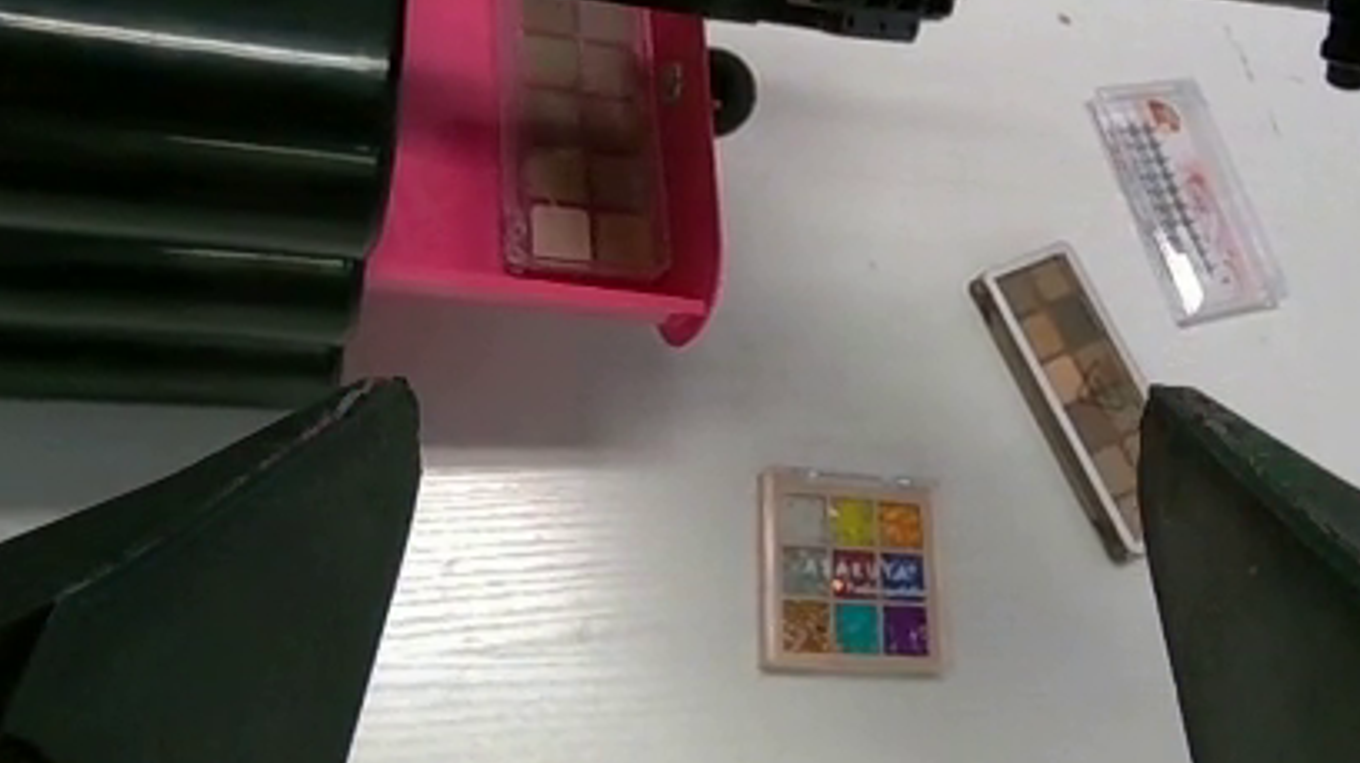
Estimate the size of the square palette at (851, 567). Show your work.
True size ≈ 6.9 cm
Edges: (851, 478), (851, 671)
Size in pixels = 671 - 478 = 193 px
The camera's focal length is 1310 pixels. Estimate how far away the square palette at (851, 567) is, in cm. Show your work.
Distance = focal length * true size / size in pixels = 1310 * 6.9 / 193 = 46.8 cm
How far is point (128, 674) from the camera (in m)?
0.089
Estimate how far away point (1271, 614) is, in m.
0.103
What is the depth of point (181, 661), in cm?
9.6
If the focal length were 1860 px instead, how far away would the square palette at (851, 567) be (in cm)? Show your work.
Distance = focal length * true size / size in pixels = 1860 * 6.9 / 193 = 66.5 cm
